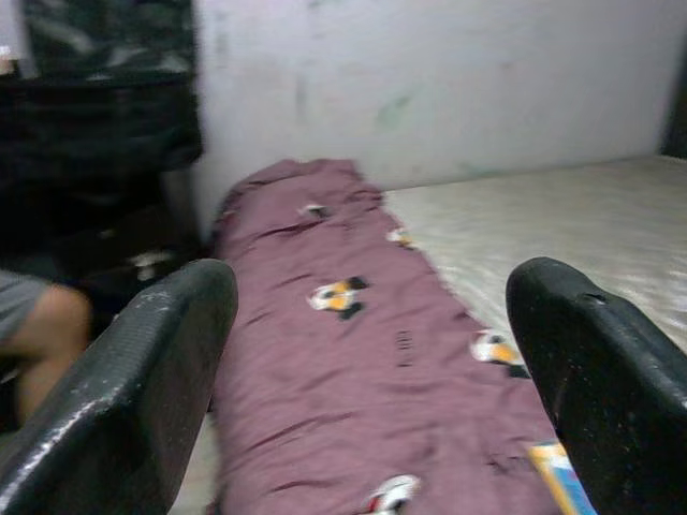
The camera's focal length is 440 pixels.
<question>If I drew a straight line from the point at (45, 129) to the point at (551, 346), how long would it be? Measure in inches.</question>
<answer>43.8 in</answer>
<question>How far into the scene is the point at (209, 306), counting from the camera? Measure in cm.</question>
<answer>8.6 cm</answer>
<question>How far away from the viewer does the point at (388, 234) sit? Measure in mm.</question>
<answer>1135 mm</answer>
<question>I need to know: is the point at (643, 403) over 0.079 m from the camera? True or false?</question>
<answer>false</answer>
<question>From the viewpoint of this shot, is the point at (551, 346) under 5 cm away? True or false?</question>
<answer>false</answer>
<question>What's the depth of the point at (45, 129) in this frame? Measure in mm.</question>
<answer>921 mm</answer>
